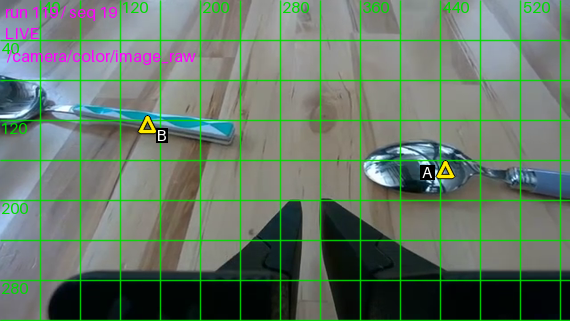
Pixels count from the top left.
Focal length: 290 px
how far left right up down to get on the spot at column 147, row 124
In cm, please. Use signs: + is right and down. -9.2, -1.9
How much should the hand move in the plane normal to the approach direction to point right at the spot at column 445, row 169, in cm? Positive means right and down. 7.1, -0.2
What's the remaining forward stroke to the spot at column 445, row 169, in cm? 4.2
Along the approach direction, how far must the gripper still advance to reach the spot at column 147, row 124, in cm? 6.9
